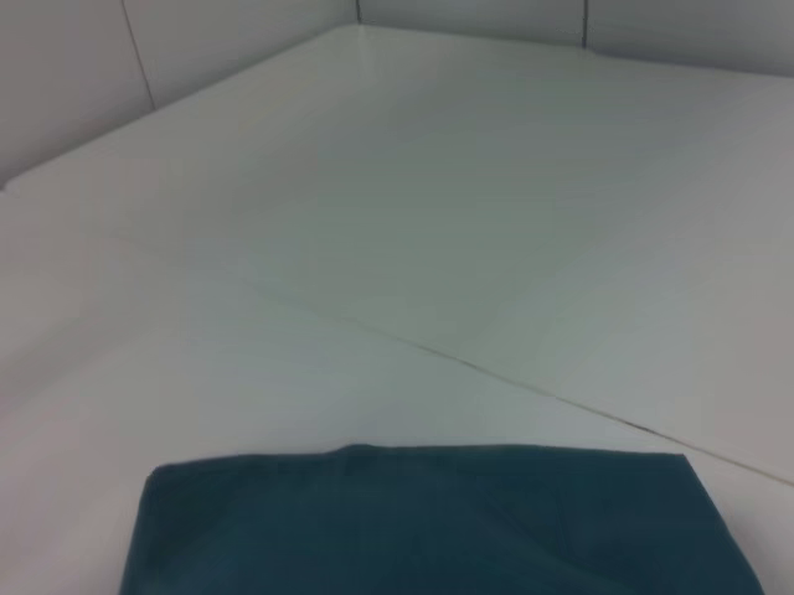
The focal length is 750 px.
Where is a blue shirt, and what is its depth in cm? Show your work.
Location: (434, 522)
Opposite edges: (137, 520), (722, 520)
Span in the image = 722 - 137 = 585 px
True span ≈ 29.0 cm
Depth = focal length * true span / span in the image = 750 * 29.0 / 585 = 37.2 cm
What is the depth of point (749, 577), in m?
0.335
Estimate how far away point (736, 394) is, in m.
0.439
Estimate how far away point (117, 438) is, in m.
0.469
